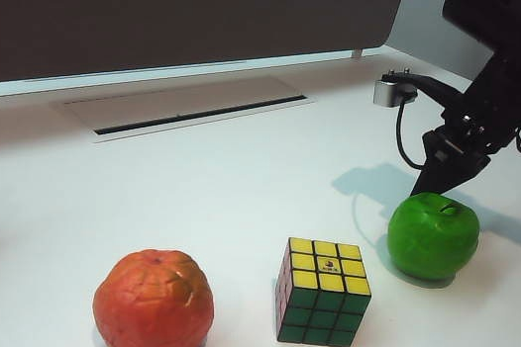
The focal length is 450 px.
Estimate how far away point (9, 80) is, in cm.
55.0
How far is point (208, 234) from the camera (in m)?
0.42
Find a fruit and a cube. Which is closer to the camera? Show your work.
Fruit: at (153, 305), depth ≈ 26.1 cm
Cube: at (322, 291), depth ≈ 30.9 cm
Depths: 26.1 < 30.9
Closer: fruit
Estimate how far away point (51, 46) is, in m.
0.56
